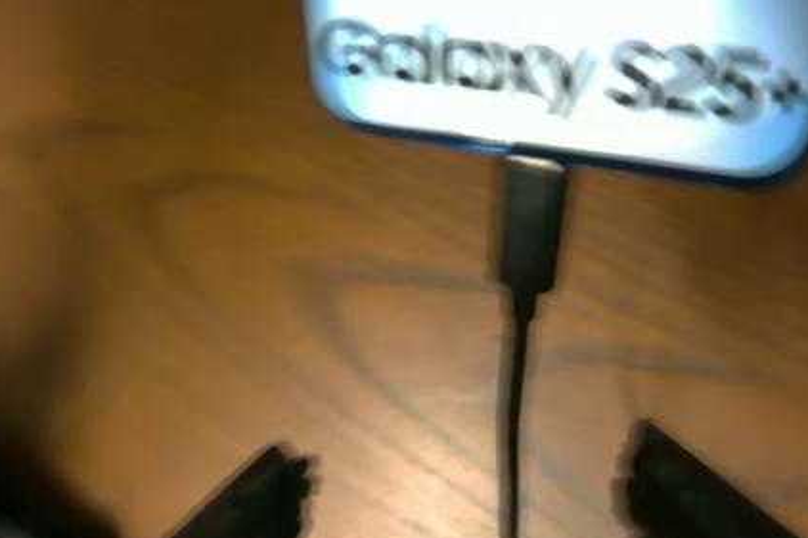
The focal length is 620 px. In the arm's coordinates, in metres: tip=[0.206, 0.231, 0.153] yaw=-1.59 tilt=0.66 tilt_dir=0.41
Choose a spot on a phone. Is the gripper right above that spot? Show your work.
Phone: at (609, 44)
Where the gripper would land: (569, 419)
Gap right in the image ≈ 0.028 m
Gap up in the image ≈ 0.063 m
Image right, in the arm's axes = (cos(yaw), sin(yaw)) = (cos(-1.59), sin(-1.59)) = (-0.019, -1.000)
Image up, in the arm's axes = (-sin(yaw), cos(yaw)) = (1.000, -0.019)
Move = gap right × image right + gap up × image up = 0.028 × (-0.019, -1.000) + 0.063 × (1.000, -0.019) = (0.062, -0.029) m
Target = tip + move = (0.206, 0.231) + (0.062, -0.029) = (0.268, 0.202) m
Distance to move = √(0.062² + (-0.029)²) = 0.068 m
Lined up (within 0.02 m)? 0.068 ≥ 0.02, so no
